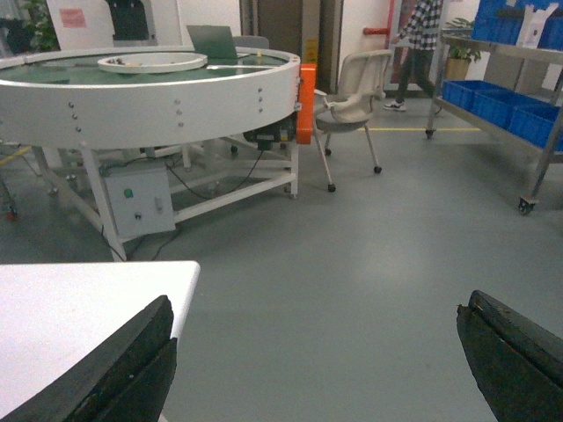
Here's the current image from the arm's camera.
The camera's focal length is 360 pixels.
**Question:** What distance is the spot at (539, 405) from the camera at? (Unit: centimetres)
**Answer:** About 7.2 centimetres.

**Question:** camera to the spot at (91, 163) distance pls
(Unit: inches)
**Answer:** That's 55.9 inches.

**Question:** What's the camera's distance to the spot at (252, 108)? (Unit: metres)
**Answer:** The spot at (252, 108) sits about 1.576 metres away.

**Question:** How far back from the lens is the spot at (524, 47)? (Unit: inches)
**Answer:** 86.4 inches or so.

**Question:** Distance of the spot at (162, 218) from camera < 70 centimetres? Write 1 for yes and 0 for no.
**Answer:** 0

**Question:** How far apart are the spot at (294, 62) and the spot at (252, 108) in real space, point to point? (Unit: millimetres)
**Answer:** I get 474 millimetres.

